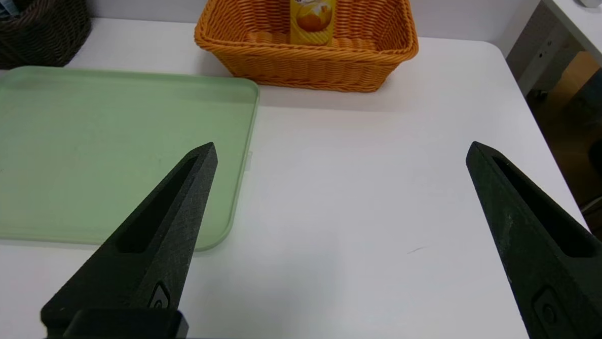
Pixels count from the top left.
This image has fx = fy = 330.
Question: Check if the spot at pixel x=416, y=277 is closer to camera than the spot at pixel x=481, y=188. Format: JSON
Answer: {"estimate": false}

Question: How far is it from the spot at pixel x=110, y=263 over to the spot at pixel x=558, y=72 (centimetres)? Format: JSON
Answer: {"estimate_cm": 190.3}

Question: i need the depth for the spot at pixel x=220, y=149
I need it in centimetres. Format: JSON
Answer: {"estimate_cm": 42.5}

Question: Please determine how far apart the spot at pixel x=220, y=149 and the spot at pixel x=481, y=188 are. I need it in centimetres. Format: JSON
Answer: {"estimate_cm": 35.8}

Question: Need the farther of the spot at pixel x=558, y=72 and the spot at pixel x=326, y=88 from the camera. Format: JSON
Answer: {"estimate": "spot at pixel x=558, y=72"}

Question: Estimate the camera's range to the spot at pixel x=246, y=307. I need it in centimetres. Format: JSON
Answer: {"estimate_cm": 31.3}

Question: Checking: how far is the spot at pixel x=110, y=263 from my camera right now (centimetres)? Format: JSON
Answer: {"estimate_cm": 7.1}

